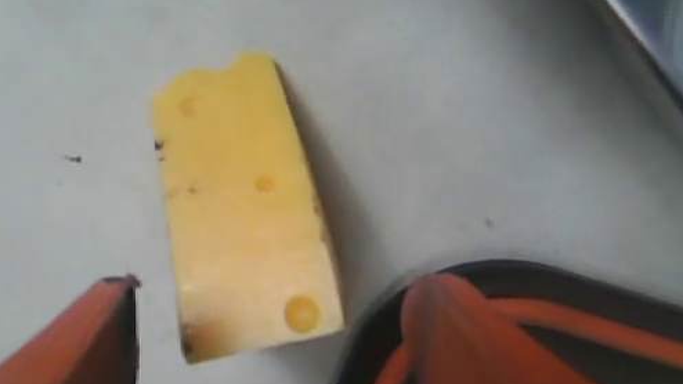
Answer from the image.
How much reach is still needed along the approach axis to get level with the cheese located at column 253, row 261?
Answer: 2.6 cm.
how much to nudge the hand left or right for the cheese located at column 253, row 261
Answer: 0.6 cm to the left.
